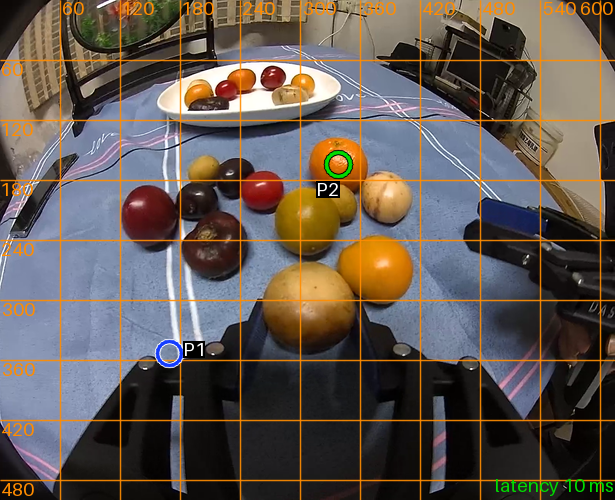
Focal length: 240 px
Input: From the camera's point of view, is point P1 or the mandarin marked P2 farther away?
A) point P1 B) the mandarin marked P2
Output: B
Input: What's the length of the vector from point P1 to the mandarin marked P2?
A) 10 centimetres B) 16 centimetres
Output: B
